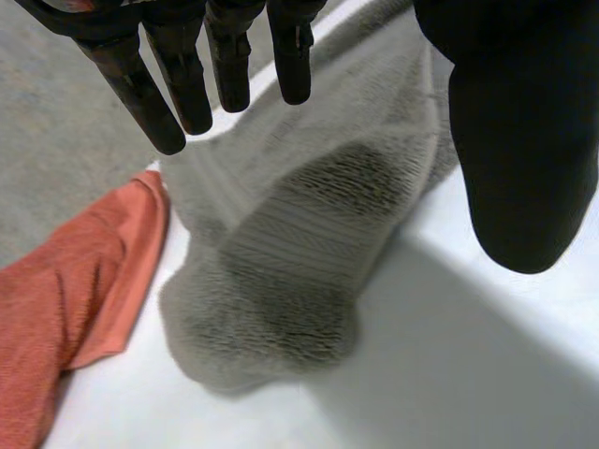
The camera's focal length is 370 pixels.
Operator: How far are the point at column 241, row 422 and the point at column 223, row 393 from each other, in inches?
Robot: 0.9 inches.
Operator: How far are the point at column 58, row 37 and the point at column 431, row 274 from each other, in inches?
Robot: 22.6 inches.
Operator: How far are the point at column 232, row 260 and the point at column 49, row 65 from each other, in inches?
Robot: 20.2 inches.
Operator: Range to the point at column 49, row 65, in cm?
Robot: 49.7 centimeters.
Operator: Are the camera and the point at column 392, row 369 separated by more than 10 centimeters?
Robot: Yes.
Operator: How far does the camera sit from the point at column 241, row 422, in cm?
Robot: 17.7 centimeters.
